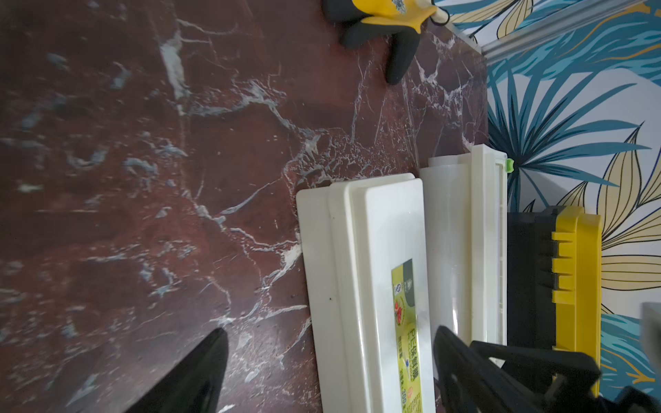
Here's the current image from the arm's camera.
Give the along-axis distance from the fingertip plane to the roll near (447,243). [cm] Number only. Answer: 20.9
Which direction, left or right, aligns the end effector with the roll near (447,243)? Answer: right
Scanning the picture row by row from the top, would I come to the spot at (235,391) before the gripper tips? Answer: no
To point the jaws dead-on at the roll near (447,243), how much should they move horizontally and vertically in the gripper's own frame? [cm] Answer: right 16.7, then down 10.6
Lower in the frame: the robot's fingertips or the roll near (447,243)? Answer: the robot's fingertips
